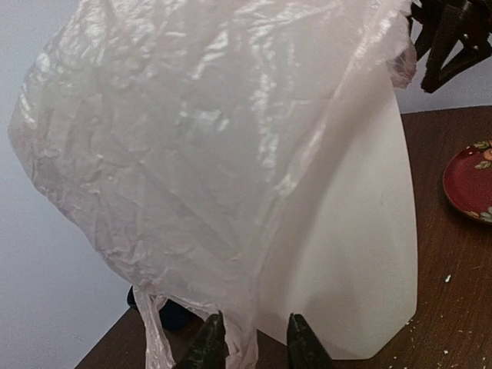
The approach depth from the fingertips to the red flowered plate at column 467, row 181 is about 18 cm.
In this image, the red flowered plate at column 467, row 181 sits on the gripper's right.
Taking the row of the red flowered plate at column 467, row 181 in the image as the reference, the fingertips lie below it.
